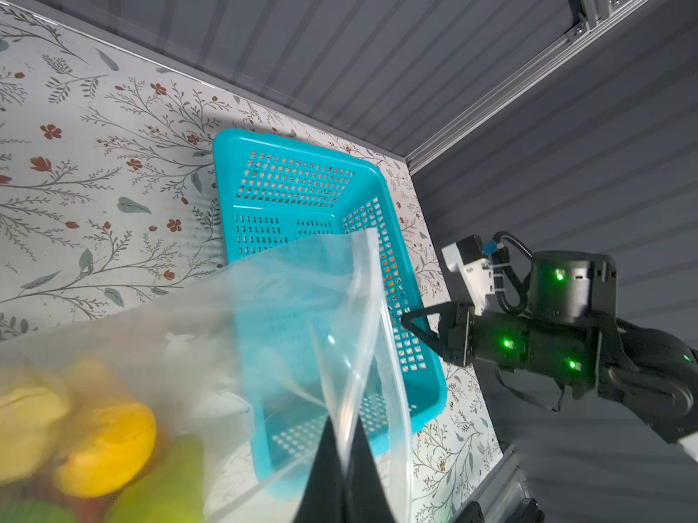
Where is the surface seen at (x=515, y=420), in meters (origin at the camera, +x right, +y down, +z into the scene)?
(0.384, 0.344, 0.689)

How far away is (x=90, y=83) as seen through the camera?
0.342 m

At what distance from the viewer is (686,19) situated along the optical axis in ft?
1.654

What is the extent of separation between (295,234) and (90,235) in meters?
0.245

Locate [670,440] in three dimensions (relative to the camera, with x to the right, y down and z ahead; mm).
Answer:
(273, 142, 256)

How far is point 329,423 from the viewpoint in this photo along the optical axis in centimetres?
8.4

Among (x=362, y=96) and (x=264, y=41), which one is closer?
(x=264, y=41)

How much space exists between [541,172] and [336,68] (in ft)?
1.580

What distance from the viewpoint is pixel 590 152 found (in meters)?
0.592

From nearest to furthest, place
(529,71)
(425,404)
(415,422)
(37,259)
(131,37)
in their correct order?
1. (37,259)
2. (415,422)
3. (425,404)
4. (131,37)
5. (529,71)

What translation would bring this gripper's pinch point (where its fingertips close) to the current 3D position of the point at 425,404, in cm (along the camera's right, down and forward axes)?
(10.1, 12.2, 28.7)

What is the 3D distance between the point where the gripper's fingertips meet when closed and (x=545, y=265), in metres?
0.282

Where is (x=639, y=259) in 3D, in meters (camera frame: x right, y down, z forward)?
(0.524, -0.003, 0.543)

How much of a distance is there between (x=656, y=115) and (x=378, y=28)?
0.507 meters

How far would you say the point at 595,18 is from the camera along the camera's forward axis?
561 mm

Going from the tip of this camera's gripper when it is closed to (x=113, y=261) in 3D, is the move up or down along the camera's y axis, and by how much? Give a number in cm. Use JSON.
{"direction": "up", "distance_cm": 5.1}

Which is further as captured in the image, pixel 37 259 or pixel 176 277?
pixel 176 277

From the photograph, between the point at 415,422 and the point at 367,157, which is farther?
the point at 367,157

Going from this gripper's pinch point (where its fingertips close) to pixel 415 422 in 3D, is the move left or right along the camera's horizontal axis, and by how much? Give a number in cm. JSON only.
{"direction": "right", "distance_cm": 8.1}

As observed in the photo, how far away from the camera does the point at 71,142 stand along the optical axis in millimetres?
308

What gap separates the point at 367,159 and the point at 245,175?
38.9cm

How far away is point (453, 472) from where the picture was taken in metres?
0.529

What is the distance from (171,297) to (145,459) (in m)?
0.156

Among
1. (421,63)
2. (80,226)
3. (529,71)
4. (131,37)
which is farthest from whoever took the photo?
(529,71)

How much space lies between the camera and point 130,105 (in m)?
0.365

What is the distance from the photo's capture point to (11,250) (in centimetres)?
25.1

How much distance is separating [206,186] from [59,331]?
219 mm
